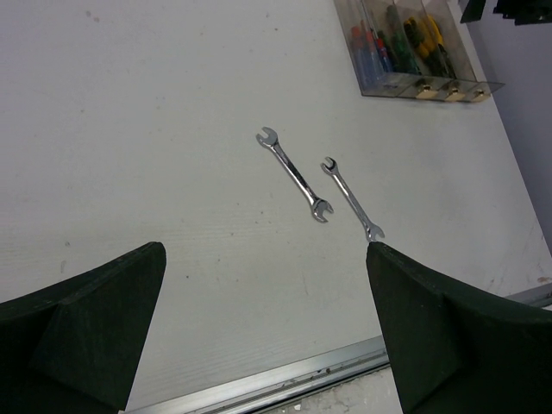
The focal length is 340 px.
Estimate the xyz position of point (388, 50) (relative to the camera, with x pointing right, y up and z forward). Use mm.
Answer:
(202, 295, 611)

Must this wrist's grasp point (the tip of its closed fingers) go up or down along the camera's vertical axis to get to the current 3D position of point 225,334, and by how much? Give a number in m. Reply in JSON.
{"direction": "down", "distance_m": 0.119}

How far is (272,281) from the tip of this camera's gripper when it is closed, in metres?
0.268

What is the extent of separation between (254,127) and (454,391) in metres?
0.417

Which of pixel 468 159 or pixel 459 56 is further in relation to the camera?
pixel 459 56

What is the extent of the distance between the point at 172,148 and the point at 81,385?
0.347 meters

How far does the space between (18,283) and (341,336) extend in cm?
35.5

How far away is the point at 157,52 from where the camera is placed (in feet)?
1.414

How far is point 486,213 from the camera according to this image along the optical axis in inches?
23.64

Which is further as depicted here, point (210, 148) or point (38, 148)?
point (210, 148)

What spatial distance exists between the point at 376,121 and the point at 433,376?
1.702 ft

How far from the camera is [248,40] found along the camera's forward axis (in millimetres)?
496

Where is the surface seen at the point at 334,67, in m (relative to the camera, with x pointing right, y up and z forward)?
(0.092, 0.236, 0.550)

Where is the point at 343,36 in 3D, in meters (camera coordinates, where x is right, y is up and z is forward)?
(0.114, 0.304, 0.582)

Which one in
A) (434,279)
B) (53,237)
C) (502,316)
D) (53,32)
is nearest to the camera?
(502,316)

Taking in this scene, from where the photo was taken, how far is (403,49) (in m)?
0.633

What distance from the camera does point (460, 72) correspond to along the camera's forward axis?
69.0cm

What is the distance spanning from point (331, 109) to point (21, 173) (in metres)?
0.407

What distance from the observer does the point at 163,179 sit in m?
0.389

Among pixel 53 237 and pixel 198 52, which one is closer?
pixel 53 237

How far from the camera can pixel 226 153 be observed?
430 mm

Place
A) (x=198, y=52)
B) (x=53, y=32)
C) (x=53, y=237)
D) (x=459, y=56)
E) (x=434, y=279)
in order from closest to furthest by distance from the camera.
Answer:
(x=434, y=279)
(x=53, y=237)
(x=53, y=32)
(x=198, y=52)
(x=459, y=56)

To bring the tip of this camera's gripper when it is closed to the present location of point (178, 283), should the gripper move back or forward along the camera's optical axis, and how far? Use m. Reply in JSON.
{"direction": "forward", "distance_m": 0.216}

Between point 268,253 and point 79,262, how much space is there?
0.204m

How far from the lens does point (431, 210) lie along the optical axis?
548 millimetres

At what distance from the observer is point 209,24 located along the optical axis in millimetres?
476

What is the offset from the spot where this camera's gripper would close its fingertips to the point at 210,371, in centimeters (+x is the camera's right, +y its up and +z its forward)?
(-6.5, -15.3, 20.5)
